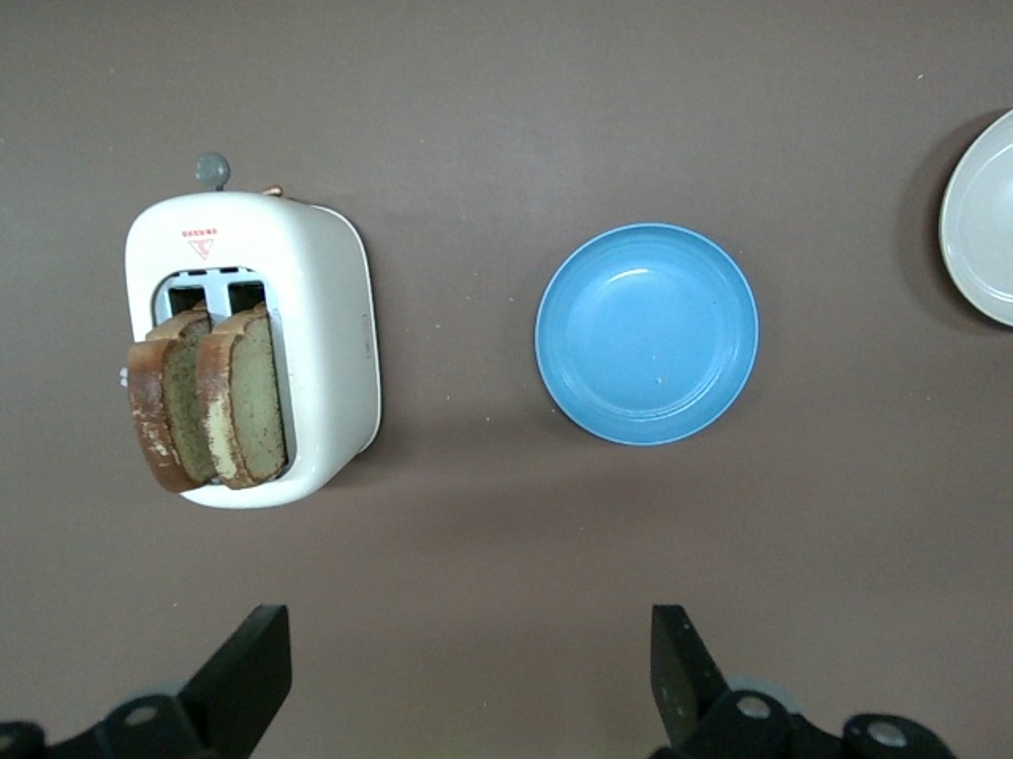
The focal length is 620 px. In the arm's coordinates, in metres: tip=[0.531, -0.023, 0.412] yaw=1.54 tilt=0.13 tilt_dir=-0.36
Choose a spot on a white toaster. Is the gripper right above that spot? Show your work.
White toaster: pixel (230, 252)
Spot straight below the gripper: (518, 359)
Offset right in the picture ≈ -0.186 m
Offset up in the picture ≈ 0.101 m
Picture right, in the arm's axes = (cos(yaw), sin(yaw)) = (cos(1.54), sin(1.54)) = (0.031, 1.000)
Picture up, in the arm's axes = (-sin(yaw), cos(yaw)) = (-1.000, 0.031)
Move = offset right · picture right + offset up · picture up = -0.186 · (0.031, 1.000) + 0.101 · (-1.000, 0.031) = (-0.107, -0.183) m
Target = tip + move = (0.531, -0.023) + (-0.107, -0.183) = (0.424, -0.206) m
Length of the move = √((-0.107)² + (-0.183)²) = 0.212 m
Lined up (within 0.02 m)? 0.212 ≥ 0.02, so no
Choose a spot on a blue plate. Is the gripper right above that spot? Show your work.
Blue plate: pixel (649, 324)
Spot straight below the gripper: (518, 359)
Offset right in the picture ≈ 0.121 m
Offset up in the picture ≈ 0.032 m
Picture right, in the arm's axes = (cos(yaw), sin(yaw)) = (cos(1.54), sin(1.54)) = (0.031, 1.000)
Picture up, in the arm's axes = (-sin(yaw), cos(yaw)) = (-1.000, 0.031)
Move = offset right · picture right + offset up · picture up = 0.121 · (0.031, 1.000) + 0.032 · (-1.000, 0.031) = (-0.028, 0.122) m
Target = tip + move = (0.531, -0.023) + (-0.028, 0.122) = (0.503, 0.099) m
Length of the move = √((-0.028)² + 0.122²) = 0.125 m
Lined up (within 0.02 m)? 0.125 ≥ 0.02, so no
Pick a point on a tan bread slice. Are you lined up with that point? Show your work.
Tan bread slice: pixel (160, 362)
Spot straight below the gripper: (518, 359)
Offset right in the picture ≈ -0.202 m
Offset up in the picture ≈ 0.038 m
Picture right, in the arm's axes = (cos(yaw), sin(yaw)) = (cos(1.54), sin(1.54)) = (0.031, 1.000)
Picture up, in the arm's axes = (-sin(yaw), cos(yaw)) = (-1.000, 0.031)
Move = offset right · picture right + offset up · picture up = -0.202 · (0.031, 1.000) + 0.038 · (-1.000, 0.031) = (-0.044, -0.201) m
Target = tip + move = (0.531, -0.023) + (-0.044, -0.201) = (0.487, -0.224) m
Length of the move = √((-0.044)² + (-0.201)²) = 0.206 m
Lined up (within 0.02 m)? 0.206 ≥ 0.02, so no
